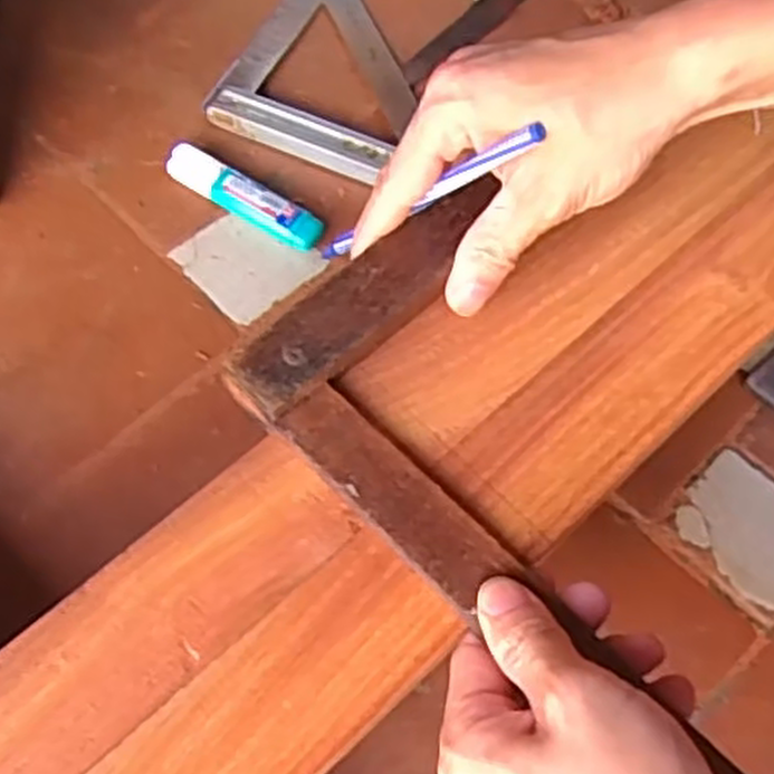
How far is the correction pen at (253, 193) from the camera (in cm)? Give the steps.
Edges: (169, 153), (320, 240)
Physical size parallel to the image plane ≈ 10.7 cm
Size in the image = sqrt((320 - 169)^2 + (240 - 153)^2) = 174 px
Focal length ≈ 890 px
Depth = focal length * physical size / size in the image = 890 * 10.7 / 174 = 54.7 cm
